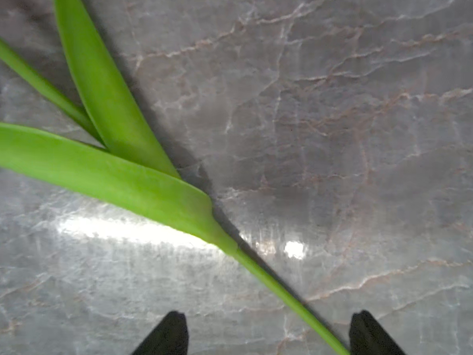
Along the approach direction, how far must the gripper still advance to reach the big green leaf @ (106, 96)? approximately 0.04 meters
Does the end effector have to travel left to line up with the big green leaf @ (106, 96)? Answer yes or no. yes
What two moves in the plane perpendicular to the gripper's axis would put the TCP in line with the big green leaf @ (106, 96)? 0.06 meters left / 0.07 meters up
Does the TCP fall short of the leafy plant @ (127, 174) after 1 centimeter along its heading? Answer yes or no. yes
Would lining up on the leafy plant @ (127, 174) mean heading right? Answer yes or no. no
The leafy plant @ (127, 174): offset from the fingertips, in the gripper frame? 0.05 meters left / 0.04 meters up / 0.02 meters forward
